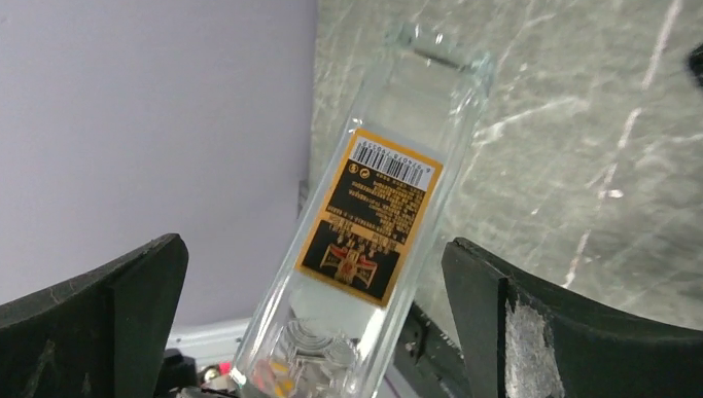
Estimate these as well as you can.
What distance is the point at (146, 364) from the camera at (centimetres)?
11.5 cm.
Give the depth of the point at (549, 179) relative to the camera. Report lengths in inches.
15.2 in.
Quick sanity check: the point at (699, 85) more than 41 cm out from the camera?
No.
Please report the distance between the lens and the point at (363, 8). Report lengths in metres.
0.577 m.
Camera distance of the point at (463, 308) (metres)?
0.127 m.
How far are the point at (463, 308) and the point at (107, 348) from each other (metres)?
0.090 m.
